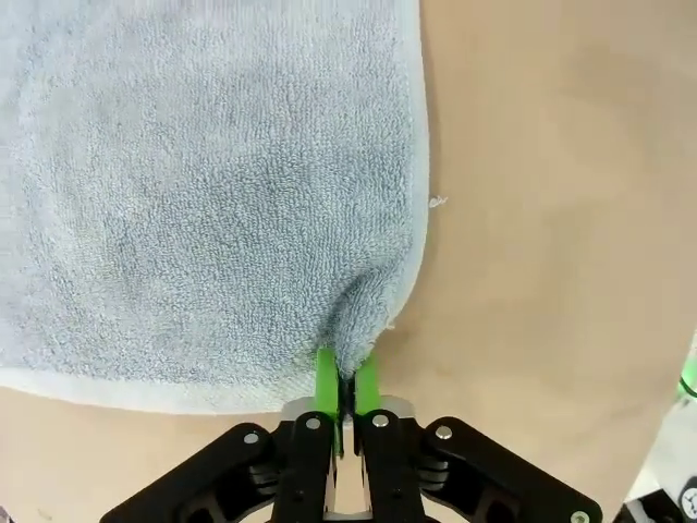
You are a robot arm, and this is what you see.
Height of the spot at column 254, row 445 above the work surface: 6.8 cm
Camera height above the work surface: 14.2 cm
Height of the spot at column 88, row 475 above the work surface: 0.0 cm
